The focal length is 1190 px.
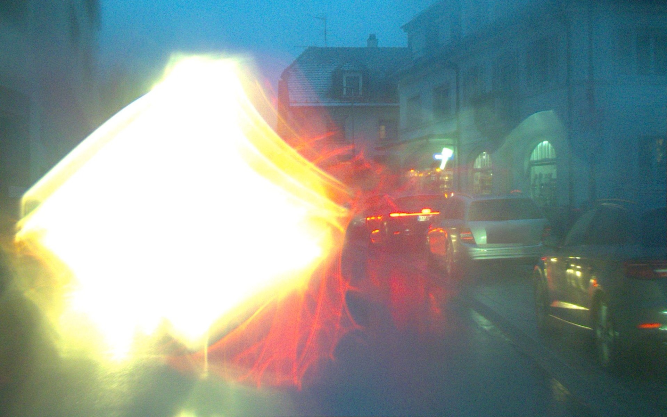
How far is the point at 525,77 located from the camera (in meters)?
42.0

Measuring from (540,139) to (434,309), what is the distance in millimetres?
13882

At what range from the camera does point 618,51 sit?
122 feet

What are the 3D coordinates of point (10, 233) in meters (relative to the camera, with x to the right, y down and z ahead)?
(-7.78, 0.70, 28.93)

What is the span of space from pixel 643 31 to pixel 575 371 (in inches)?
1138

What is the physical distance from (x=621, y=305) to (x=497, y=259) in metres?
10.3

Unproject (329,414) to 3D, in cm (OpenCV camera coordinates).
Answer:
(-1, 142, 810)

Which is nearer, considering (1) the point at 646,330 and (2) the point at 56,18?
(1) the point at 646,330

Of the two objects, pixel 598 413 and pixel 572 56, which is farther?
pixel 572 56

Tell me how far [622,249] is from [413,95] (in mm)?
49240

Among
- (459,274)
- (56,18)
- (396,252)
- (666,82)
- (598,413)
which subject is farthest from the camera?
(666,82)

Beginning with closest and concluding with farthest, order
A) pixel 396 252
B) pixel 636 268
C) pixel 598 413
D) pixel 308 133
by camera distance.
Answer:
1. pixel 598 413
2. pixel 636 268
3. pixel 396 252
4. pixel 308 133

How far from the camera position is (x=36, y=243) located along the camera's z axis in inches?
1217

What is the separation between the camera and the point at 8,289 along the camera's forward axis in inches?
756

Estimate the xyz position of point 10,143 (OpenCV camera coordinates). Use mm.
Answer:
(-7731, -1464, 28738)

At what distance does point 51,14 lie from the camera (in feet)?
103

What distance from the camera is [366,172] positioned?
67.8 m

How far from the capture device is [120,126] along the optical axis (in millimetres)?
63946

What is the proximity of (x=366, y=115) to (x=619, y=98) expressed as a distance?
110 ft

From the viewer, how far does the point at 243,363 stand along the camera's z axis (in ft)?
34.5

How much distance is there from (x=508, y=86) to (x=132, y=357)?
95.3 feet

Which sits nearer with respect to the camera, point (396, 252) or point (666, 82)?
point (396, 252)

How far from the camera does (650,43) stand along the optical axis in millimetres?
37663
